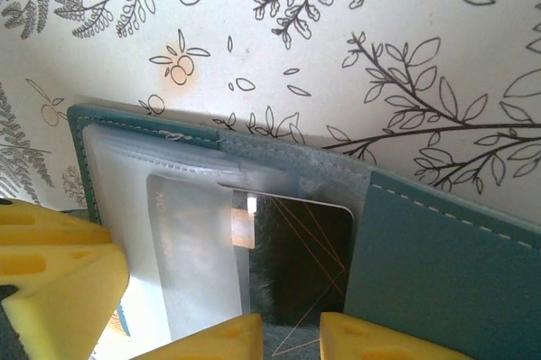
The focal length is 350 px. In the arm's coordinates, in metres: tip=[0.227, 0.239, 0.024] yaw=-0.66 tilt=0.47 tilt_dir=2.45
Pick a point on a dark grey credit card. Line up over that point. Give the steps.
Dark grey credit card: pixel (299, 259)
Where the gripper would land: (293, 327)
Offset right in the picture ~ 0.001 m
Offset up in the picture ~ 0.021 m
Picture right, in the arm's axes = (cos(yaw), sin(yaw)) = (cos(-0.66), sin(-0.66)) = (0.790, -0.613)
Picture up, in the arm's axes = (-sin(yaw), cos(yaw)) = (0.613, 0.790)
Move = offset right * picture right + offset up * picture up = 0.001 * (0.790, -0.613) + 0.021 * (0.613, 0.790) = (0.014, 0.016) m
New position = tip + move = (0.227, 0.239) + (0.014, 0.016) = (0.241, 0.255) m
Distance to move = sqrt(0.014**2 + 0.016**2) = 0.021 m
Lined up already (within 0.02 m)? 0.021 >= 0.02, so no
